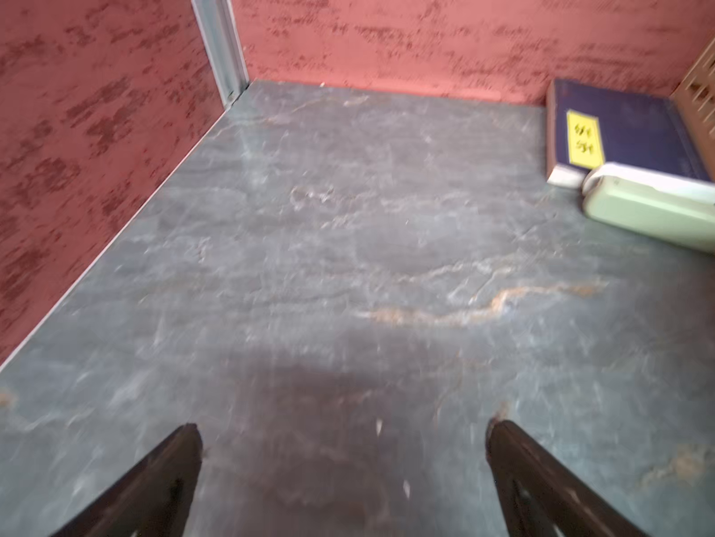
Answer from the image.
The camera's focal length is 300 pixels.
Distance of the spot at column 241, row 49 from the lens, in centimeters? 40.8 cm
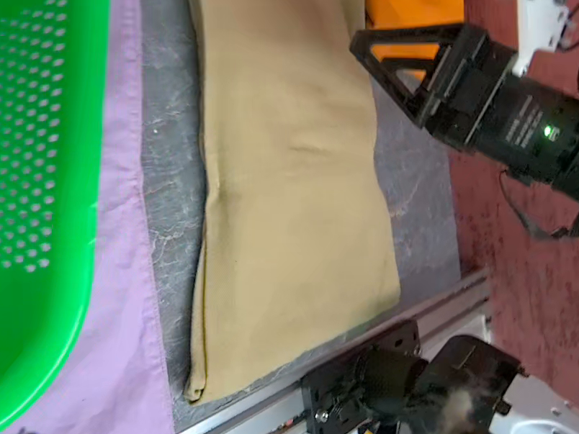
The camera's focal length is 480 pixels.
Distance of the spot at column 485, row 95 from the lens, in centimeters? 31.4 cm
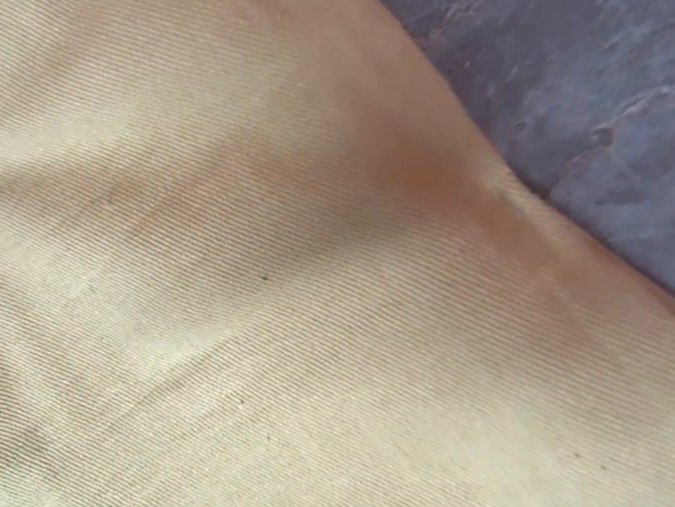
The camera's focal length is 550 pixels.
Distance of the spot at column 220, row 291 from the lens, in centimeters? 15.6 cm
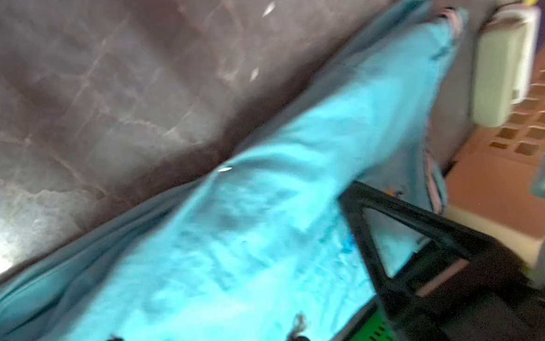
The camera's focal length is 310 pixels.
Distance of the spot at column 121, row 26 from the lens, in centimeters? 11.0 cm
